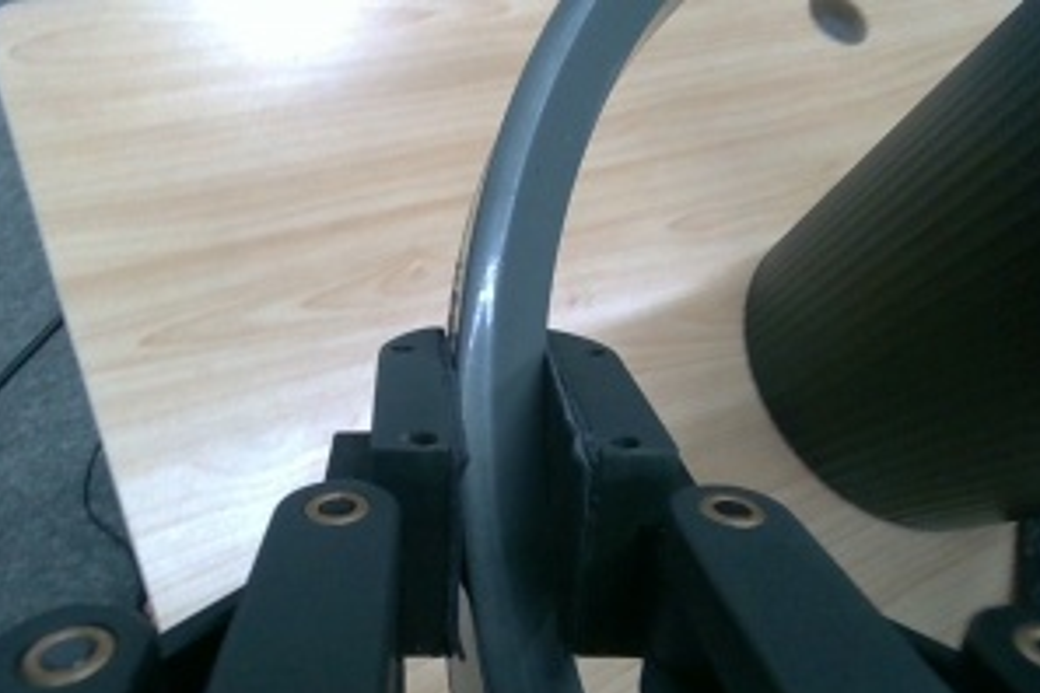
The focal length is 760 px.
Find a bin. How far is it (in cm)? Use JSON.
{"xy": [999, 278], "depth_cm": 28.1}
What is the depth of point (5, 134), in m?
1.038
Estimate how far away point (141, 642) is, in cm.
6.2
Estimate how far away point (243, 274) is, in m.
0.364
